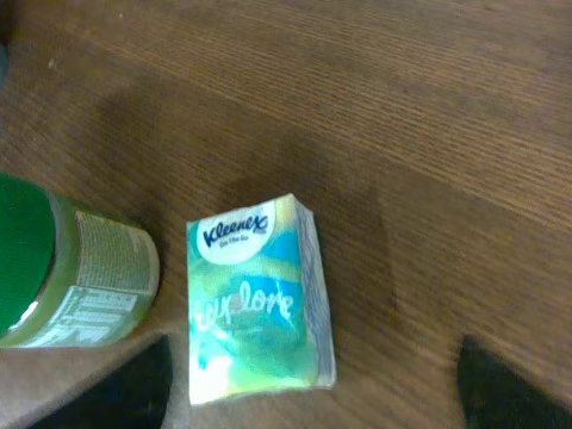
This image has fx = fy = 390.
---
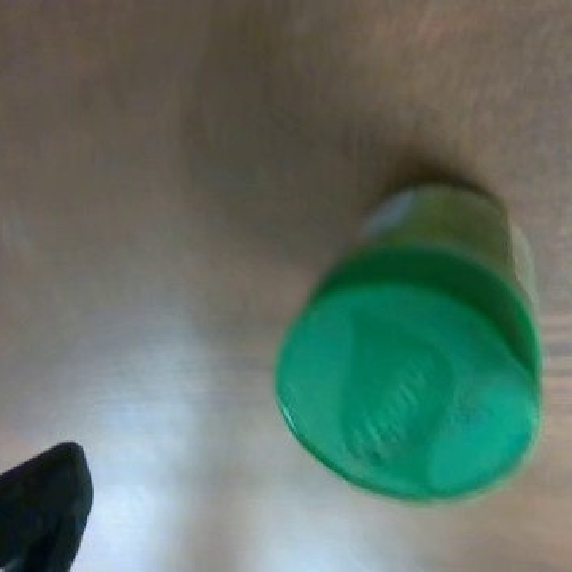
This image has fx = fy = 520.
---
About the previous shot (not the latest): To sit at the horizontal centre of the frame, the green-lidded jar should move right.
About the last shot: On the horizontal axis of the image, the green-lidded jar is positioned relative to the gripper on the right.
